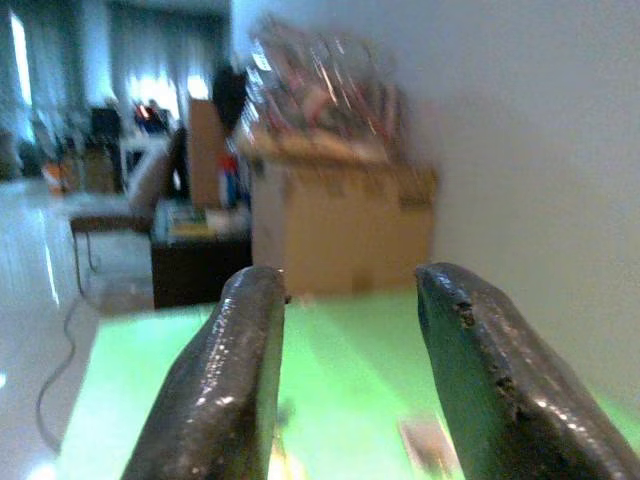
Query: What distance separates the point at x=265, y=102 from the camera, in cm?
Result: 84.5 cm
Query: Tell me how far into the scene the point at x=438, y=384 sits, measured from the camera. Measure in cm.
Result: 8.9 cm
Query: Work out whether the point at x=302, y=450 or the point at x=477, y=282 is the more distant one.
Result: The point at x=302, y=450
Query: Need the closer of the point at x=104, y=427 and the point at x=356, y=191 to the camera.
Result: The point at x=104, y=427
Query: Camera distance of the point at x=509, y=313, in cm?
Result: 7.0 cm
